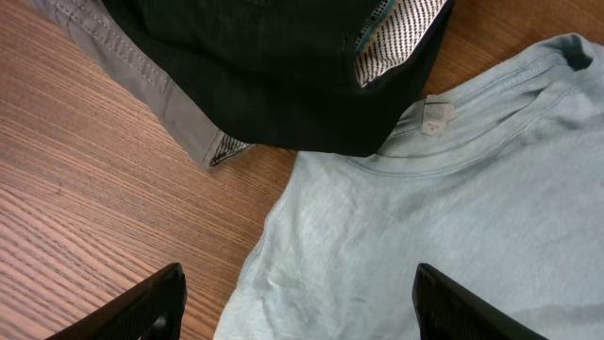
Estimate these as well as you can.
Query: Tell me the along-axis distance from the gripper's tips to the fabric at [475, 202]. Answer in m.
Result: 0.134 m.
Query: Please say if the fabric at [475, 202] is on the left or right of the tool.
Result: Right.
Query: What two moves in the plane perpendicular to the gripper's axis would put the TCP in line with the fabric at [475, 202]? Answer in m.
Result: Right by 0.137 m / down by 0.056 m.
